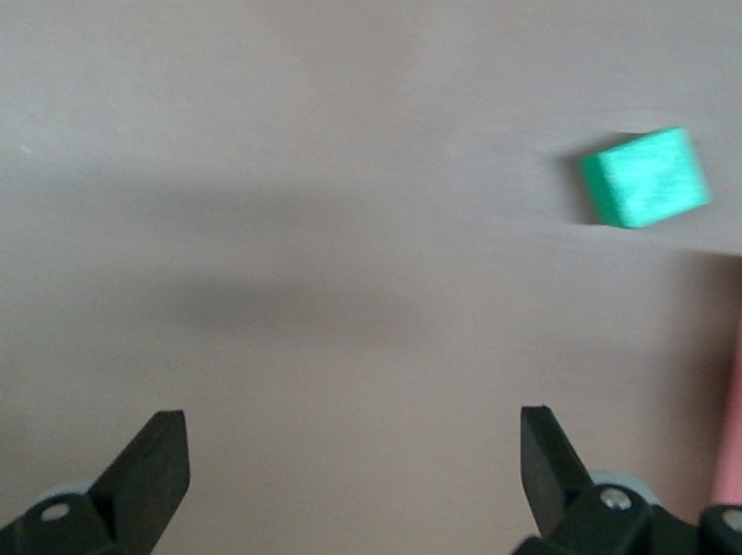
**Question:** What's the actual width across the green cube? No need to be exact. Say it as you would aloud.
**Answer:** seven centimetres

